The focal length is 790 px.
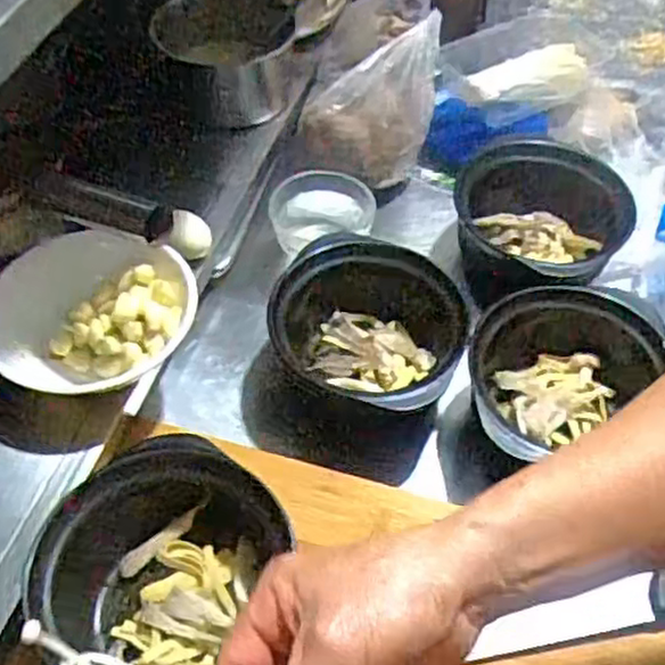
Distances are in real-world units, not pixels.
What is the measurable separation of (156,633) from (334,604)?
0.244 meters

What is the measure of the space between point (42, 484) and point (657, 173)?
26.37 inches

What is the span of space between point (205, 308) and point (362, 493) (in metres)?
0.249

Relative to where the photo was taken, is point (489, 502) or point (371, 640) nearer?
point (371, 640)

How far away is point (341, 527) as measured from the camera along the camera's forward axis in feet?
1.993

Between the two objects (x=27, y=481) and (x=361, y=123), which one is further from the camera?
(x=361, y=123)

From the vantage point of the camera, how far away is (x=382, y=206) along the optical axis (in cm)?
86.4

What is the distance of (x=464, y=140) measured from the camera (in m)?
0.874

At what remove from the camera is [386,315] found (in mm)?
729

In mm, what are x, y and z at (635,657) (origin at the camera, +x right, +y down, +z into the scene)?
(214, 229, 547)

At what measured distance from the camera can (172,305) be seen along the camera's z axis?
2.120 feet

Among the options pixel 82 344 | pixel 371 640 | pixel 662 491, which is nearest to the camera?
pixel 371 640

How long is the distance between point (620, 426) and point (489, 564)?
0.326ft

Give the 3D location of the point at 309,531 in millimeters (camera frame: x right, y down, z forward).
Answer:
(-18, 153, 602)

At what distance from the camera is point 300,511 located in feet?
1.997

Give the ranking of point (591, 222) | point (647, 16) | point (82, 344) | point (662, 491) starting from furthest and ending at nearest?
point (647, 16), point (591, 222), point (82, 344), point (662, 491)

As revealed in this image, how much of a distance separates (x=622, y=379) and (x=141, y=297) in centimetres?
42.1

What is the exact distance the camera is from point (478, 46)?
35.66 inches

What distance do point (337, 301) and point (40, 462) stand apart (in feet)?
0.946

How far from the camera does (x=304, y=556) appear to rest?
1.229 feet

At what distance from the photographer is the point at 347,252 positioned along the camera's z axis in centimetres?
70.3

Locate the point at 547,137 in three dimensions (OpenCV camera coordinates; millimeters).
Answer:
(221, -201, 822)

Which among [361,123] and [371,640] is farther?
[361,123]
